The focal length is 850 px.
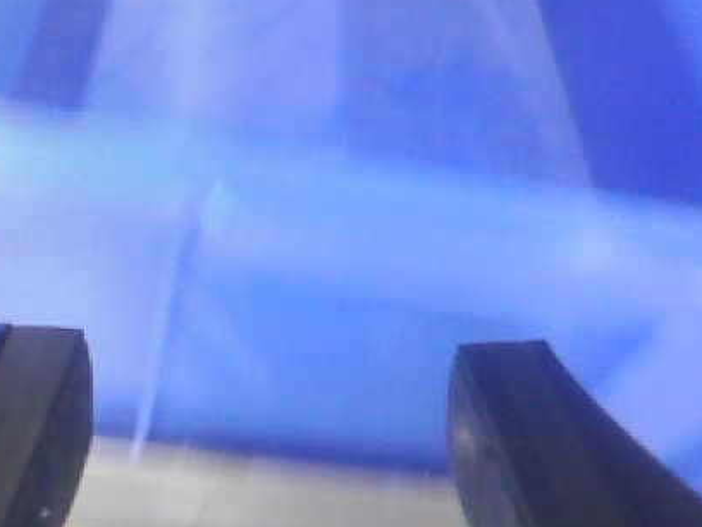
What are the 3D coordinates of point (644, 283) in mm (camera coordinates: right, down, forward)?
(71, 4, 220)

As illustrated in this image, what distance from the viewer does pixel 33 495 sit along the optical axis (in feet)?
0.29

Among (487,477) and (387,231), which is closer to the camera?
(487,477)

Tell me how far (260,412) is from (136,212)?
0.10 meters

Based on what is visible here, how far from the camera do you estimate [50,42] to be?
0.43 meters

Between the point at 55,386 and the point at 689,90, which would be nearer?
the point at 55,386

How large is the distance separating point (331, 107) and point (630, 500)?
382mm

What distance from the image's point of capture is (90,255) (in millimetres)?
204

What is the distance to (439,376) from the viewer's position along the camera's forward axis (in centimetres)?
25.9

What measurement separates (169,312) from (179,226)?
3.7 centimetres

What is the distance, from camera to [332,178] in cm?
20.2

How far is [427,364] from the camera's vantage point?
0.25m

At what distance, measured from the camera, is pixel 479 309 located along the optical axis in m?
0.23

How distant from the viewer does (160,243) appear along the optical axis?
201 mm

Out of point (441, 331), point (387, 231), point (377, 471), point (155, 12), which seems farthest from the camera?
point (155, 12)

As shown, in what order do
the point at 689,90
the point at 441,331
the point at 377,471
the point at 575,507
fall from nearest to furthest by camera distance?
the point at 575,507
the point at 441,331
the point at 377,471
the point at 689,90

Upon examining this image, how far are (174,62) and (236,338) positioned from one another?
25.1 cm

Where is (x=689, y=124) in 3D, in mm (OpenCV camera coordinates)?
(149, -62, 393)

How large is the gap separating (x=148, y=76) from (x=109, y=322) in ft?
0.78

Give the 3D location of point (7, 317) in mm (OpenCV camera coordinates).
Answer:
(-96, 15, 232)

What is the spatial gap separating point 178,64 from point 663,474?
39.2cm

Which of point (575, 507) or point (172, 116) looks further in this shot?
point (172, 116)

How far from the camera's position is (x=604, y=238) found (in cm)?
21.9
